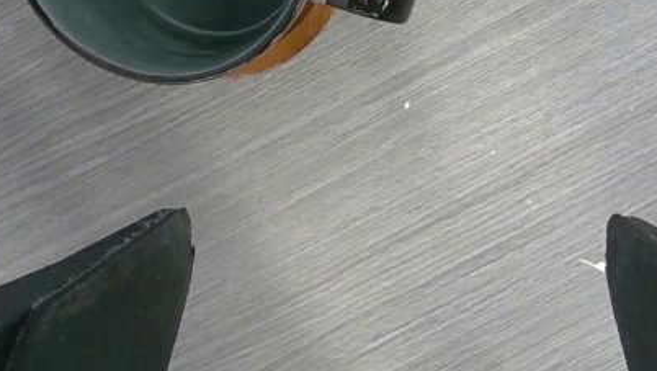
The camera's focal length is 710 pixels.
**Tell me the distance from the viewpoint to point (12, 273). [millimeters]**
348 mm.

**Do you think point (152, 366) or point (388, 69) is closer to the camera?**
Point (152, 366).

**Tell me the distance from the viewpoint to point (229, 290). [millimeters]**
346 mm.

